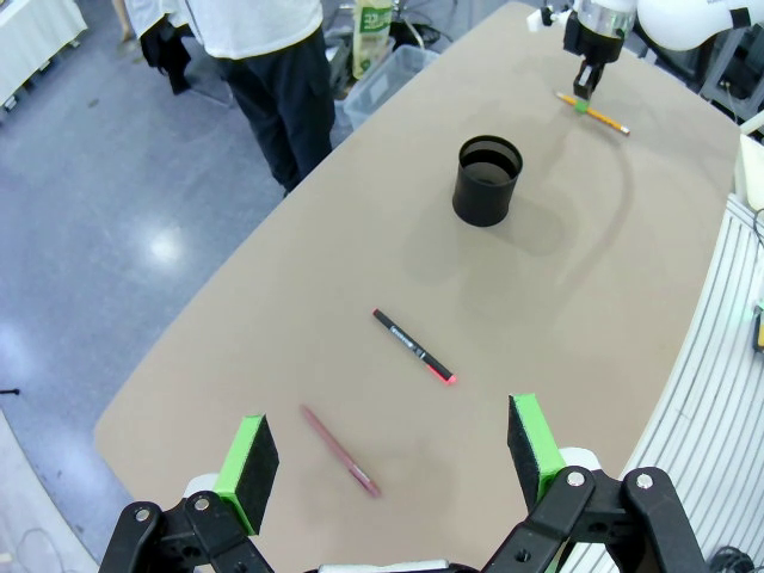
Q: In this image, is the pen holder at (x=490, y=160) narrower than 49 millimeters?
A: Nope
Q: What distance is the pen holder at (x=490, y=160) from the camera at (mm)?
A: 557 millimeters
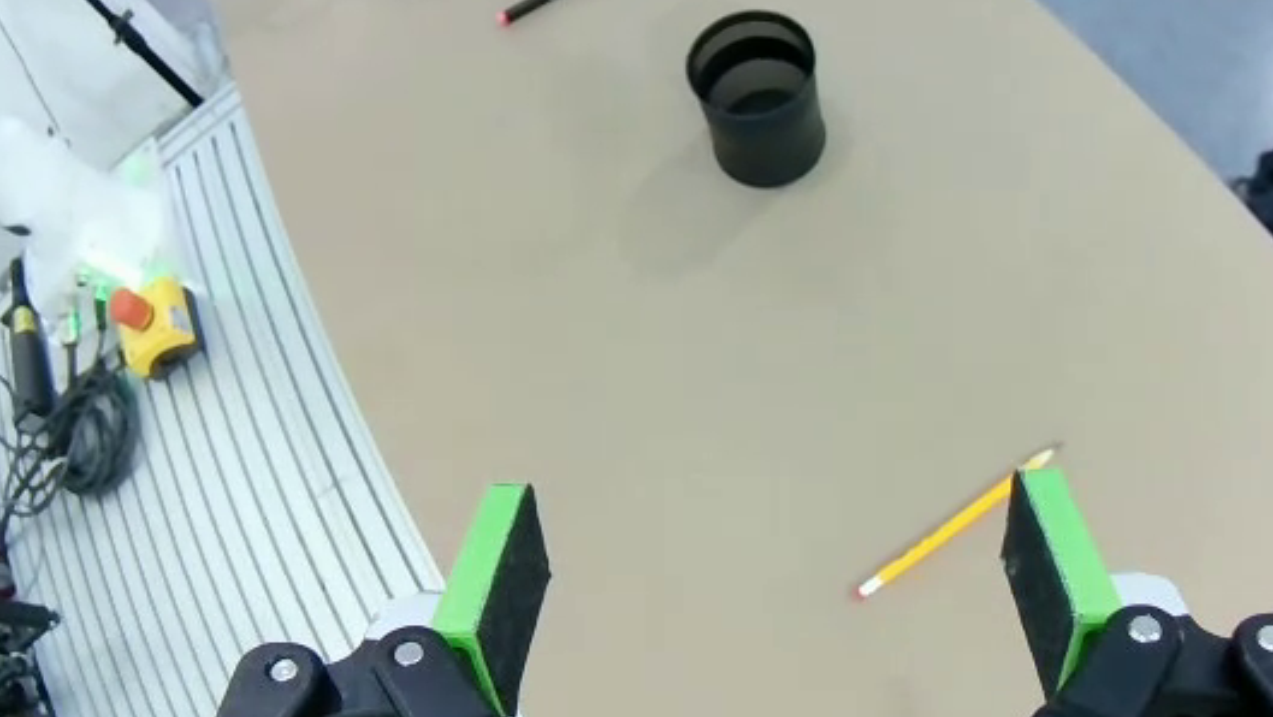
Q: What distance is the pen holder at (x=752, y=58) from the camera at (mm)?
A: 578 millimeters
